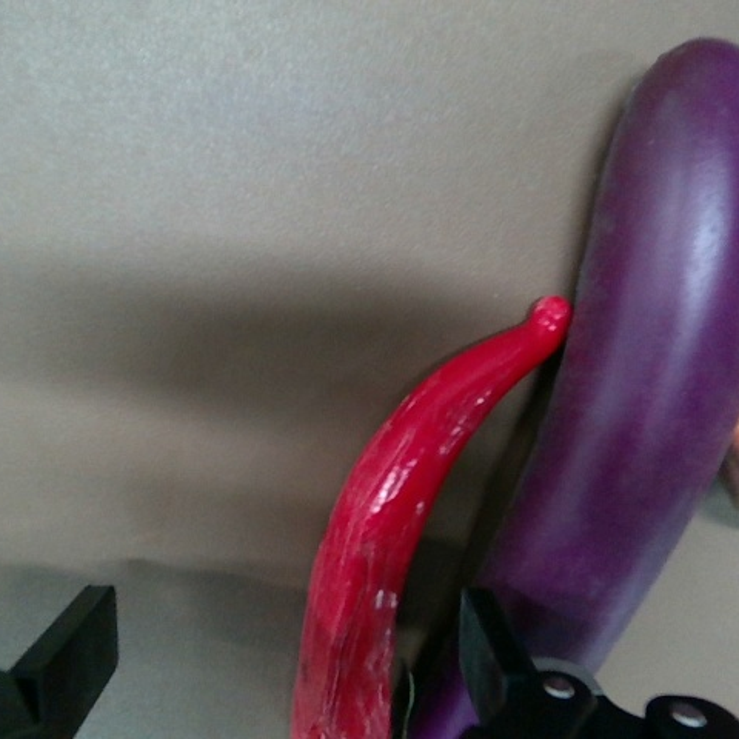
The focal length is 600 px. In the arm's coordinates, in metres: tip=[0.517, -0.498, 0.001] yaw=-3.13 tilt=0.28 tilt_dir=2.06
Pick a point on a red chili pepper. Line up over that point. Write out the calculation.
Red chili pepper: pixel (342, 701)
Where the gripper would land: (288, 579)
Offset right in the image ≈ 0.012 m
Offset up in the image ≈ -0.021 m
Image right, in the arm's axes = (cos(yaw), sin(yaw)) = (cos(-3.13), sin(-3.13)) = (-1.000, -0.012)
Image up, in the arm's axes = (-sin(yaw), cos(yaw)) = (0.012, -1.000)
Move = offset right × image right + offset up × image up = 0.012 × (-1.000, -0.012) + (-0.021) × (0.012, -1.000) = (-0.012, 0.021) m
Target = tip + move = (0.517, -0.498) + (-0.012, 0.021) = (0.505, -0.477) m
Length of the move = √((-0.012)² + 0.021²) = 0.024 m
Lined up before moving (within 0.02 m)? 0.024 ≥ 0.02, so no
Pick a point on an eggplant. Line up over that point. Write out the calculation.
Eggplant: pixel (681, 273)
Where the gripper would land: (288, 579)
Offset right in the image ≈ 0.082 m
Offset up in the image ≈ 0.091 m
Image right, in the arm's axes = (cos(yaw), sin(yaw)) = (cos(-3.13), sin(-3.13)) = (-1.000, -0.012)
Image up, in the arm's axes = (-sin(yaw), cos(yaw)) = (0.012, -1.000)
Move = offset right × image right + offset up × image up = 0.082 × (-1.000, -0.012) + 0.091 × (0.012, -1.000) = (-0.081, -0.092) m
Target = tip + move = (0.517, -0.498) + (-0.081, -0.092) = (0.436, -0.590) m
Length of the move = √((-0.081)² + (-0.092)²) = 0.123 m
Lined up before moving (within 0.02 m)? 0.123 ≥ 0.02, so no
